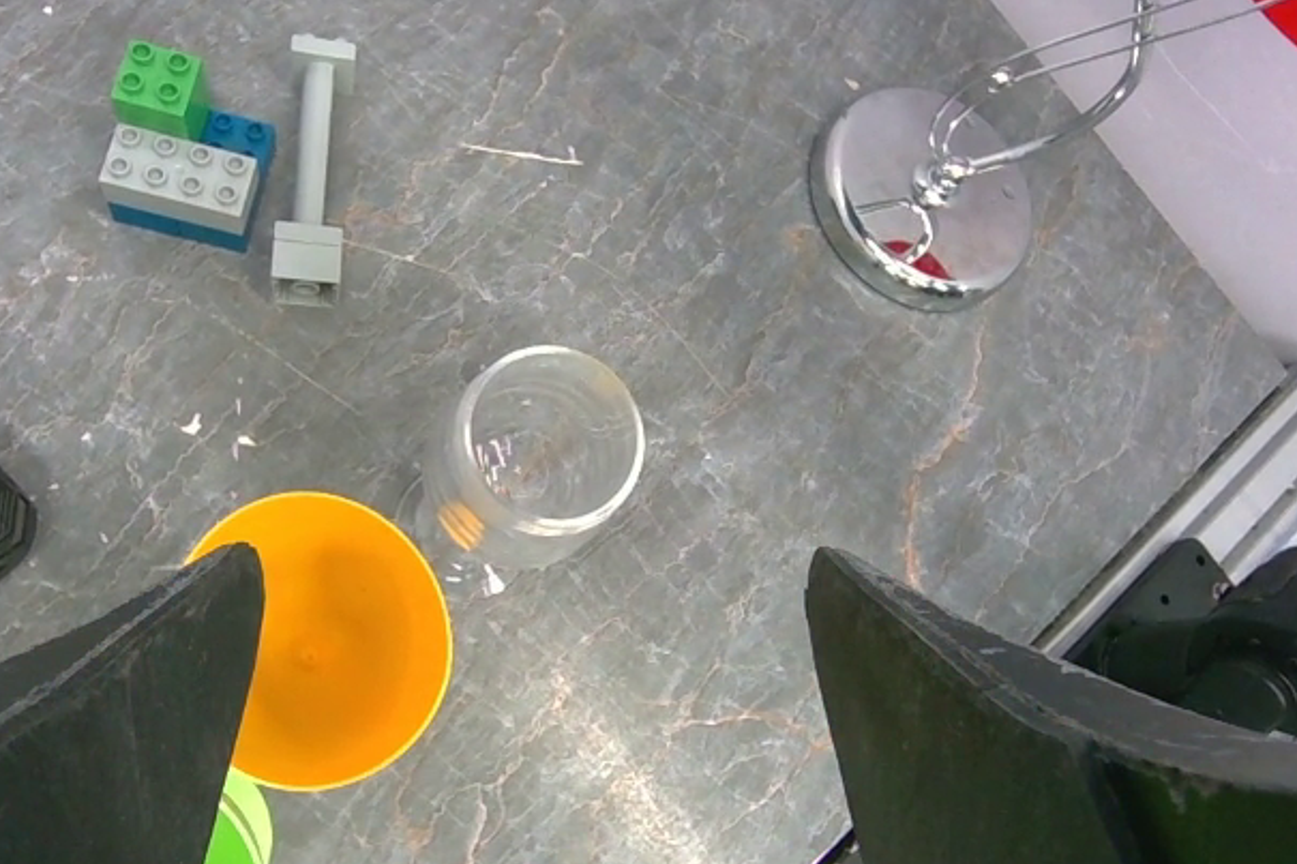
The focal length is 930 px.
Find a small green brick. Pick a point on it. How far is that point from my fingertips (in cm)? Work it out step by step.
Where the fingertips would meet: at (538, 573), depth ≈ 14.9 cm
Small green brick: at (159, 88), depth ≈ 40.8 cm
Ahead = object depth − fingertip depth = 40.8 − 14.9 = 25.9 cm
Right of the fingertips ≈ -17.2 cm
Down from the fingertips ≈ -18.2 cm
Total distance = √(ahead² + right² + down²) = √(25.9² + (-17.2)² + (-18.2)²) = 36.0 cm
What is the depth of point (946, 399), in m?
0.546
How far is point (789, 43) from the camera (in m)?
0.585
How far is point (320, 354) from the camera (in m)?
0.459
